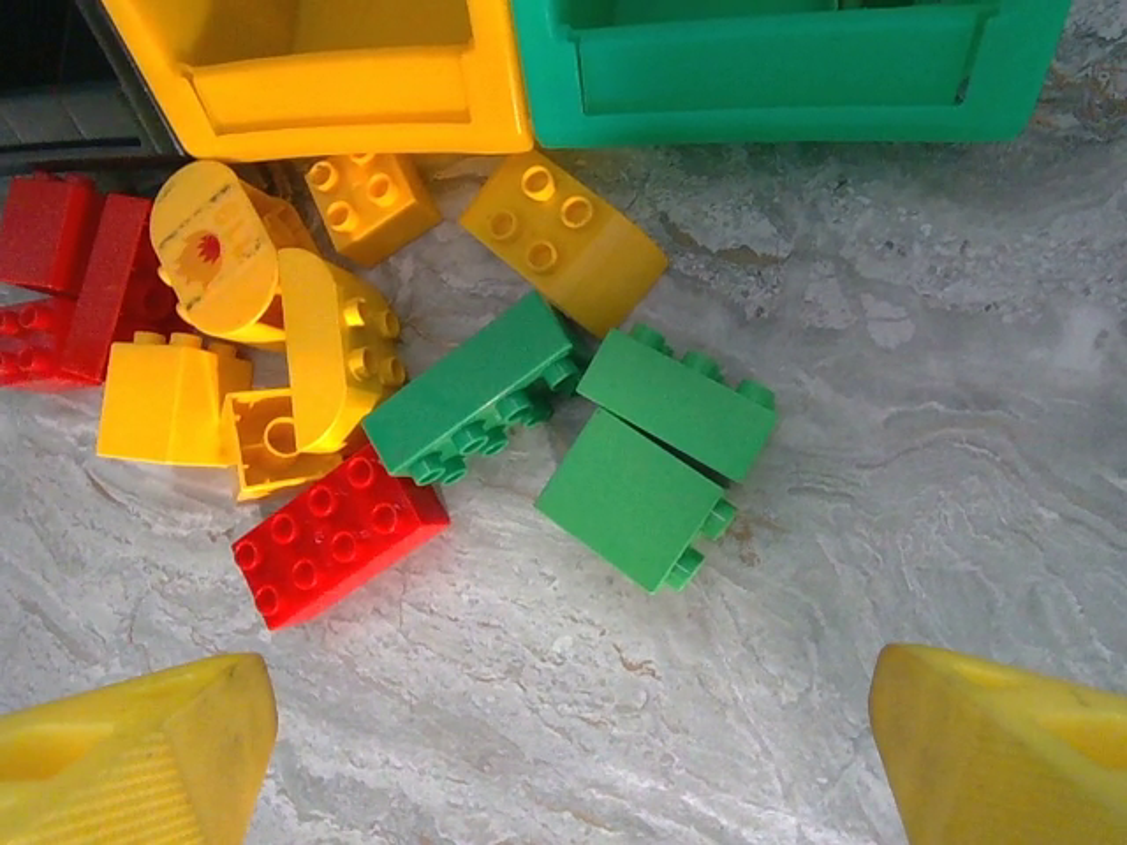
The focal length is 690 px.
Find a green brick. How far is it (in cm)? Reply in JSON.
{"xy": [682, 404], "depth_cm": 17.2}
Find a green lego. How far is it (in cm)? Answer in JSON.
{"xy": [620, 493], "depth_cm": 17.4}
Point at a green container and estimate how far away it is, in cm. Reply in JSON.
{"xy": [620, 71], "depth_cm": 17.2}
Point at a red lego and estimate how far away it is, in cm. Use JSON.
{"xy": [48, 220], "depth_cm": 24.3}
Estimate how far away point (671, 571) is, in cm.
17.1
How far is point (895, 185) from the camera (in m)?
0.19
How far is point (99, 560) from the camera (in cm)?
26.1
